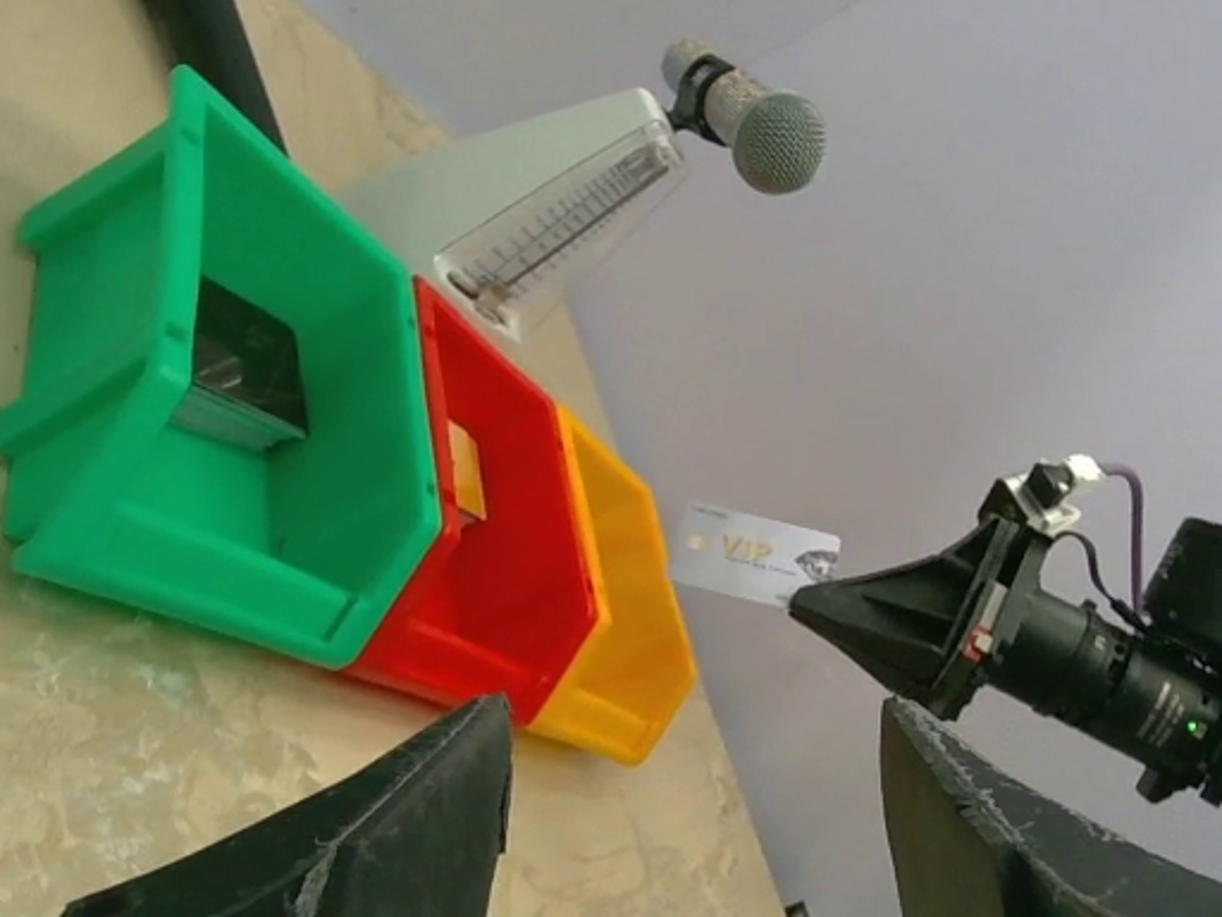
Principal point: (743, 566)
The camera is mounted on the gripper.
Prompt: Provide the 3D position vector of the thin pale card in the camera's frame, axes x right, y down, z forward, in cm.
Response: (-0.6, -0.7, 47.6)

